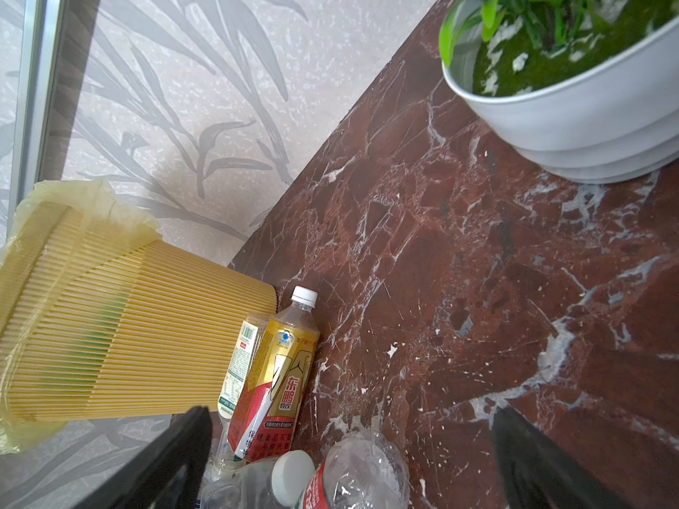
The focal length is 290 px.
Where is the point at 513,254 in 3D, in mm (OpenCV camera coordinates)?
(134, 0, 217)

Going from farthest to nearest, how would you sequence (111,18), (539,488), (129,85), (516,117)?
(129,85)
(111,18)
(516,117)
(539,488)

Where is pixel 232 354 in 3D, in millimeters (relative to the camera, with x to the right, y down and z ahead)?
(-147, 130, 398)

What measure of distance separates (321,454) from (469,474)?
164 mm

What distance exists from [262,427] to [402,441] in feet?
0.51

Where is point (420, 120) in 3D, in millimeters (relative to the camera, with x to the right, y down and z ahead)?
(99, -153, 349)

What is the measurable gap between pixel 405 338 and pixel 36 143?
626 millimetres

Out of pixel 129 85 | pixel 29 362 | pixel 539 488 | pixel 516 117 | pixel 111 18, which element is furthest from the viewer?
pixel 129 85

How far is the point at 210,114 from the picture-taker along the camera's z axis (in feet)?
1.67

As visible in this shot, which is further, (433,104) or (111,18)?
(111,18)

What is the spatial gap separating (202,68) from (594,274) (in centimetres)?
55.0

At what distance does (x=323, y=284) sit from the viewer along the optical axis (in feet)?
1.31

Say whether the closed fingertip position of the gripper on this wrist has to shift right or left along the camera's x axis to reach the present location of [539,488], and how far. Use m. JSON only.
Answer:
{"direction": "right", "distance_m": 0.049}

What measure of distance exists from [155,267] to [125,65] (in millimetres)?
308

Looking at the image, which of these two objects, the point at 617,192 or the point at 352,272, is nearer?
the point at 617,192

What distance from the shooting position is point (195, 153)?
55.9 cm

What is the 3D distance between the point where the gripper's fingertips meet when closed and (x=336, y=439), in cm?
23.7

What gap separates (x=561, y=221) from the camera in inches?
7.83

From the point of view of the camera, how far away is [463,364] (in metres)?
0.22

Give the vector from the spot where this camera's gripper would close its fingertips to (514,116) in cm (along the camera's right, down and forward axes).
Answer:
(8.3, -11.3, 4.2)

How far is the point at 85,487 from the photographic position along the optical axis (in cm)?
62.7

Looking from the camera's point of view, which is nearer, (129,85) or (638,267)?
(638,267)

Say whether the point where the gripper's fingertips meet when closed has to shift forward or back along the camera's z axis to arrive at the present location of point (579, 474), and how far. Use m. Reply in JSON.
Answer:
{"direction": "back", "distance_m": 0.032}

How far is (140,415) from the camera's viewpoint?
0.37 metres

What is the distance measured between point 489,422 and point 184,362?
360mm

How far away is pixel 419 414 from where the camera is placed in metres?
0.23

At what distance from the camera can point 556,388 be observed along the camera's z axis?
0.568 feet
